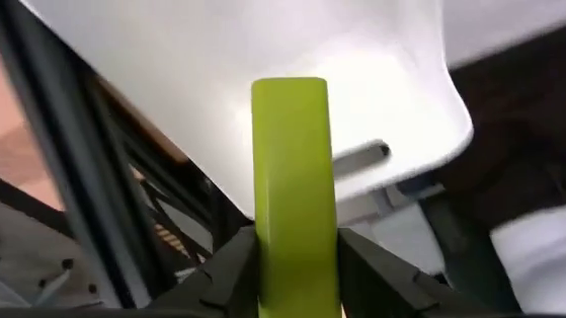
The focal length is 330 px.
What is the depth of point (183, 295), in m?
0.062
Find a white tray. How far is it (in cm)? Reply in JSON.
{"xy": [365, 82], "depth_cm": 23.3}
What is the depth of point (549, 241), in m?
0.597
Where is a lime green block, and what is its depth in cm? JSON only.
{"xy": [295, 192], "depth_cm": 9.6}
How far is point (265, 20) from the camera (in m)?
0.199
